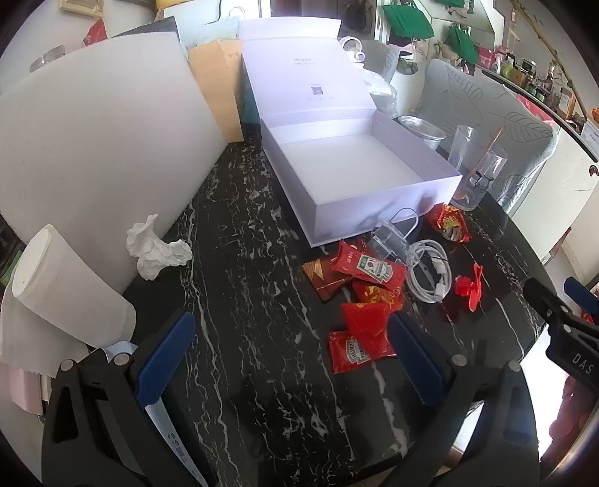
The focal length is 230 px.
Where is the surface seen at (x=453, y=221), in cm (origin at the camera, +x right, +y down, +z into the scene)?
(19.2, -2.3, 22.4)

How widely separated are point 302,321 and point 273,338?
29 mm

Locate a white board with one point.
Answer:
(97, 150)

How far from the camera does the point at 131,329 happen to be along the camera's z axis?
175 millimetres

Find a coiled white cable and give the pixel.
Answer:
[431, 270]

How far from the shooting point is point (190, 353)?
172 millimetres

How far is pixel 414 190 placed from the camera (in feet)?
0.74

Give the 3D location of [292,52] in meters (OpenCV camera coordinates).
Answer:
(0.002, -0.375, 0.346)

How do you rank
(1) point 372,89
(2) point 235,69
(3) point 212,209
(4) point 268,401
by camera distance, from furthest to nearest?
(1) point 372,89, (2) point 235,69, (3) point 212,209, (4) point 268,401

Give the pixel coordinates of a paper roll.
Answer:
(67,292)

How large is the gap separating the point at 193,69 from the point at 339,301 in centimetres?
39.8

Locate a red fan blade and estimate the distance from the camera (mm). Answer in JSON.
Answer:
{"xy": [476, 287], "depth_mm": 173}

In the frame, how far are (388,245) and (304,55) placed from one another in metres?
0.40

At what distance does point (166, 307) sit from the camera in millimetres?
199

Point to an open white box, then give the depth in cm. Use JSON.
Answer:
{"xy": [404, 202], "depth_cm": 23.7}

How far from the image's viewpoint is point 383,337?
6.15 inches

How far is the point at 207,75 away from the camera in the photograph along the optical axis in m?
0.28

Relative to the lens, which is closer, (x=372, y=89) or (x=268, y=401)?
(x=268, y=401)

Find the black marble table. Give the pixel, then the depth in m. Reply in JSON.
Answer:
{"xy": [243, 292], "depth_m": 0.211}

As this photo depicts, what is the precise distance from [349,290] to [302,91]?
337 mm

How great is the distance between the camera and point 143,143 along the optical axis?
0.665 feet

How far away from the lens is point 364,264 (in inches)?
8.09

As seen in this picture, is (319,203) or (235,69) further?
(235,69)
